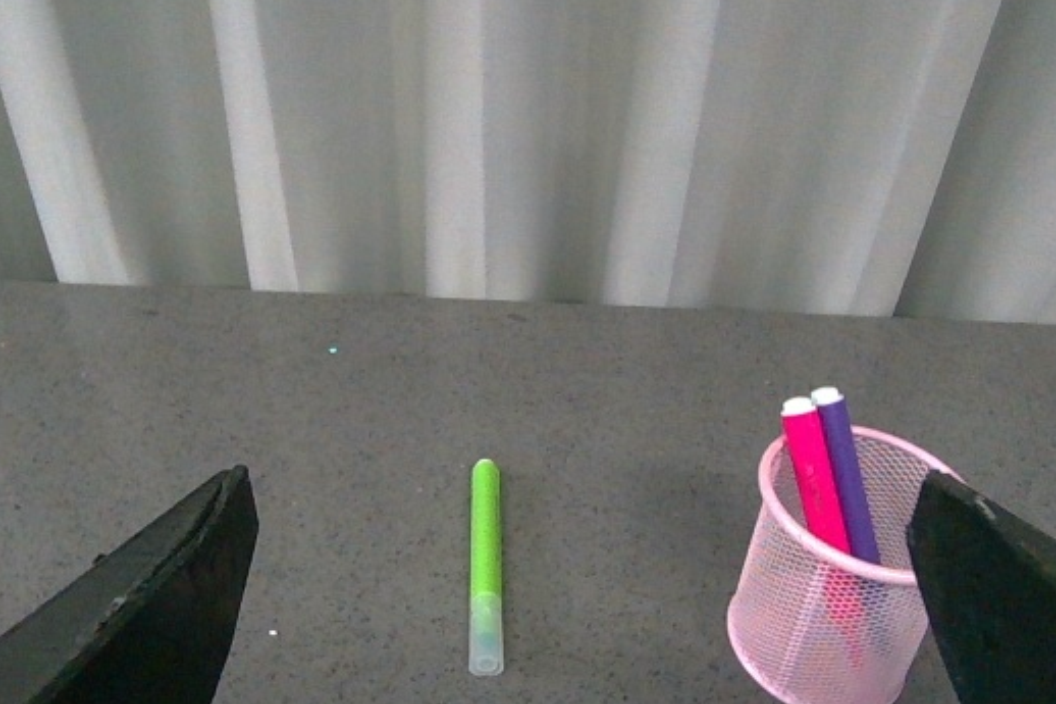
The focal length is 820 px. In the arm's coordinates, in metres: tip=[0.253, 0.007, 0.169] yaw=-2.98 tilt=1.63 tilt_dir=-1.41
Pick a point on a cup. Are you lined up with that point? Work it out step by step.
Cup: pixel (838, 617)
Where the gripper would land, going straight down: below the picture
Gap right in the picture ≈ 0.133 m
Gap up in the picture ≈ 0.159 m
Picture right, in the arm's axes = (cos(yaw), sin(yaw)) = (cos(-2.98), sin(-2.98)) = (-0.987, -0.161)
Picture up, in the arm's axes = (-sin(yaw), cos(yaw)) = (0.161, -0.987)
Move = gap right × picture right + gap up × picture up = 0.133 × (-0.987, -0.161) + 0.159 × (0.161, -0.987) = (-0.106, -0.178) m
Target = tip + move = (0.253, 0.007) + (-0.106, -0.178) = (0.147, -0.171) m
Distance to move = √((-0.106)² + (-0.178)²) = 0.207 m
Lined up (within 0.02 m)? 0.207 ≥ 0.02, so no
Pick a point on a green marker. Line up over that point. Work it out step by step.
Green marker: pixel (488, 566)
Where the gripper would land, going straight down: below the picture
Gap right in the picture ≈ -0.008 m
Gap up in the picture ≈ 0.236 m
Picture right, in the arm's axes = (cos(yaw), sin(yaw)) = (cos(-2.98), sin(-2.98)) = (-0.987, -0.161)
Picture up, in the arm's axes = (-sin(yaw), cos(yaw)) = (0.161, -0.987)
Move = gap right × picture right + gap up × picture up = -0.008 × (-0.987, -0.161) + 0.236 × (0.161, -0.987) = (0.046, -0.232) m
Target = tip + move = (0.253, 0.007) + (0.046, -0.232) = (0.299, -0.225) m
Distance to move = √(0.046² + (-0.232)²) = 0.237 m
Already lined up (within 0.02 m)? 0.237 ≥ 0.02, so no
